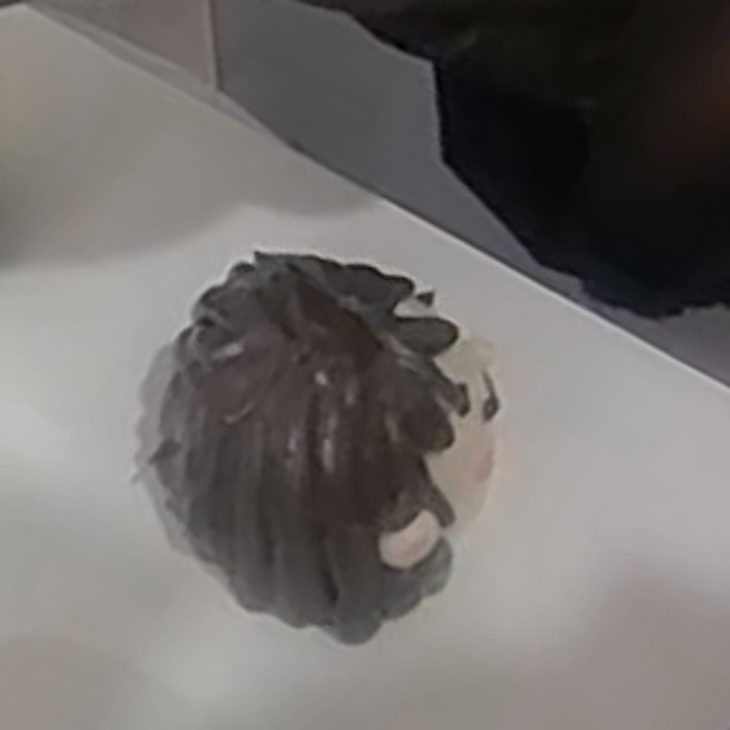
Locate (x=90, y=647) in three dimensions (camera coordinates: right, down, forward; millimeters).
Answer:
(-38, 39, 217)

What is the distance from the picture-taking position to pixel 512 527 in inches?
8.88

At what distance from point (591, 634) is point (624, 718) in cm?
1.2

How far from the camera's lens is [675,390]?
23.8cm

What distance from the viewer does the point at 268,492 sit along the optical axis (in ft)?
0.67

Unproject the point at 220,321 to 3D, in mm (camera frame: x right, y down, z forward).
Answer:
(-19, -6, 209)

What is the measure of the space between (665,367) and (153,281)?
78 mm

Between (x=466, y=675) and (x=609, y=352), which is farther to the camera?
(x=609, y=352)

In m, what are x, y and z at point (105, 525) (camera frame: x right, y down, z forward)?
(-0.037, 0.023, 0.226)

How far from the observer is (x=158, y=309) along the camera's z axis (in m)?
0.24

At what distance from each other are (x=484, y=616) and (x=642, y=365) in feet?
0.15

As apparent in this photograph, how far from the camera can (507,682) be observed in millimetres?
218

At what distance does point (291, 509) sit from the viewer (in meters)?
0.20

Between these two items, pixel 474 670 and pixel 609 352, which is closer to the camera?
pixel 474 670

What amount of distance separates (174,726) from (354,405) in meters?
0.05

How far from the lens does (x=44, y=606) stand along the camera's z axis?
220 millimetres

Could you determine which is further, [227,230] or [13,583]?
[227,230]

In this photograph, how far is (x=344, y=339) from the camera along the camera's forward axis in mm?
199

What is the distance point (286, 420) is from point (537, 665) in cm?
5.2

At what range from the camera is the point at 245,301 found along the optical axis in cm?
20.7
